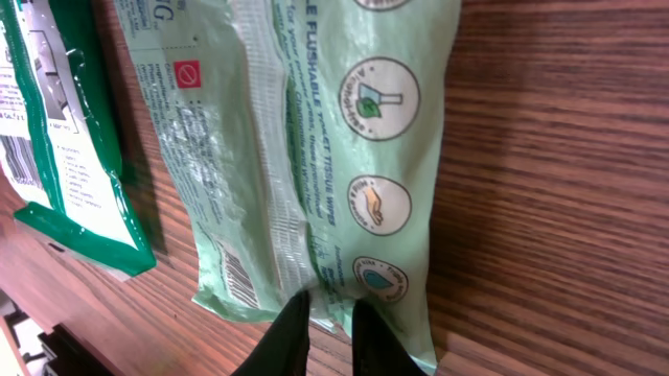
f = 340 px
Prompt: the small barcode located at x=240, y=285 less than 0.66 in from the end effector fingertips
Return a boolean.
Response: false

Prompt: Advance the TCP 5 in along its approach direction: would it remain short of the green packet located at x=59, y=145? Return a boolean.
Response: false

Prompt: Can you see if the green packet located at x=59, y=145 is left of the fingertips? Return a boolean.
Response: true

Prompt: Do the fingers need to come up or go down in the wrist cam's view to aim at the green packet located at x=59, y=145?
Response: up

